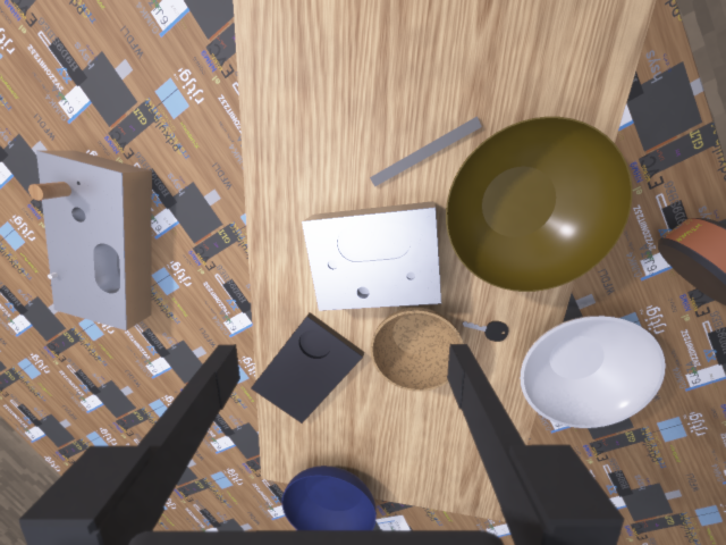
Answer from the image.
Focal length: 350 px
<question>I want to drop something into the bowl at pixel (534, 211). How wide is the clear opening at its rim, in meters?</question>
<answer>0.15</answer>
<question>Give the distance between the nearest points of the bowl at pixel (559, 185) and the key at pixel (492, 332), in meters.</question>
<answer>0.07</answer>
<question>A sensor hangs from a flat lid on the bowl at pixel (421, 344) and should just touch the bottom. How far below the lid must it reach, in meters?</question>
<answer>0.04</answer>
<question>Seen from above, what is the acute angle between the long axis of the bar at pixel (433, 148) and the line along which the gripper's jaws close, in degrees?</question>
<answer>29</answer>
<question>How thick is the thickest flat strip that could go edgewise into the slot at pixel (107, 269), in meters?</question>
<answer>0.03</answer>
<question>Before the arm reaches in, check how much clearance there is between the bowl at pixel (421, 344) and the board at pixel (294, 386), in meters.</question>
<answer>0.03</answer>
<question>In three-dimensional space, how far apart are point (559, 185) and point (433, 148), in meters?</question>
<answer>0.13</answer>
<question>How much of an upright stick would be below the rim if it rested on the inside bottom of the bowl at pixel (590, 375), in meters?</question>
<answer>0.03</answer>
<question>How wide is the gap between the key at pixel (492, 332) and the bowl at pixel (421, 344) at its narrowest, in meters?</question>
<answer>0.02</answer>
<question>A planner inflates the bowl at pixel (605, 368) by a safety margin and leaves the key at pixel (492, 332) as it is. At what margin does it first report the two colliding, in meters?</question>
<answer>0.03</answer>
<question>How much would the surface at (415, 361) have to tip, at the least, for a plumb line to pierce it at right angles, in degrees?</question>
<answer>52</answer>
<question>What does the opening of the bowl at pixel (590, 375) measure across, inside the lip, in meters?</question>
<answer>0.13</answer>
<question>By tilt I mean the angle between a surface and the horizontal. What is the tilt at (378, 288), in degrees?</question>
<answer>0</answer>
